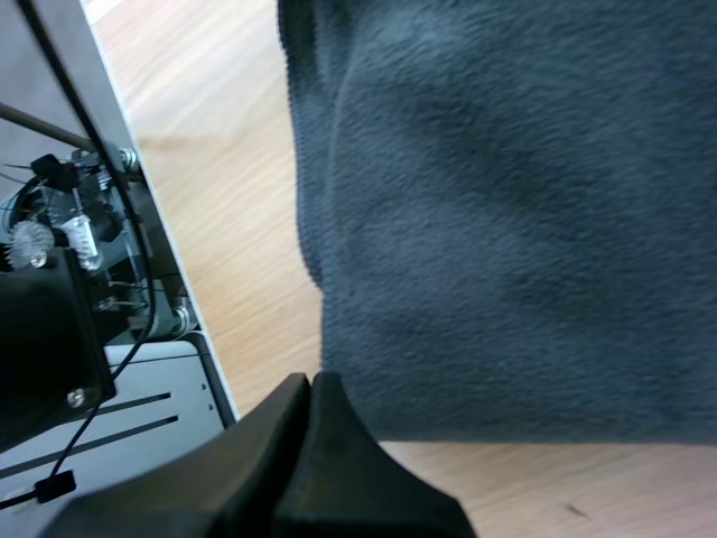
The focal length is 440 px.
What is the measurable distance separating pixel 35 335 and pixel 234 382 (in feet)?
0.318

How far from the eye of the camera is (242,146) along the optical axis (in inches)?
7.22

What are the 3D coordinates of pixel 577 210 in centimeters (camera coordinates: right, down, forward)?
(5.8, -1.7, 11.6)

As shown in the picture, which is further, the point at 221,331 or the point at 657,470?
the point at 221,331

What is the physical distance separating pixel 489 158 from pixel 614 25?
2.03 inches

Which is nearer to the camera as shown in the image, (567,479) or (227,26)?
(567,479)

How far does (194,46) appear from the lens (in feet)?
0.640

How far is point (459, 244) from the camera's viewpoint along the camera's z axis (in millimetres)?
124

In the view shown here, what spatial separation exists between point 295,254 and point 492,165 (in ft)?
0.277

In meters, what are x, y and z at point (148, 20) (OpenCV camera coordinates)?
(-0.102, -0.120, 0.204)

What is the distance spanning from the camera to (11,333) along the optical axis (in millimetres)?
185

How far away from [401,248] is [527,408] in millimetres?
56

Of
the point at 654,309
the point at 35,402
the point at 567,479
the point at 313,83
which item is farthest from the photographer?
the point at 35,402

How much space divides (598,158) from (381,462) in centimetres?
10.1

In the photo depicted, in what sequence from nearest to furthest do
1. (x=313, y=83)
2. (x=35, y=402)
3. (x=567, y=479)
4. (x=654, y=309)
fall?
(x=654, y=309), (x=567, y=479), (x=313, y=83), (x=35, y=402)

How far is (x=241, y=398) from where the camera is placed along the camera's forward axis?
6.85 inches

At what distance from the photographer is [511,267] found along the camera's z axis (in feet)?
0.394

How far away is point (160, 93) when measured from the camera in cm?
19.8

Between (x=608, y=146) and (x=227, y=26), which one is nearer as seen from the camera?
(x=608, y=146)

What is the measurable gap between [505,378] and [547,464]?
0.044 m

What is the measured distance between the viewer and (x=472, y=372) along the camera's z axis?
12.2cm

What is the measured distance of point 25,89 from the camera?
1.290 m

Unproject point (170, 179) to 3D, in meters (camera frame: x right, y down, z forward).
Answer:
(-0.086, -0.041, 0.193)
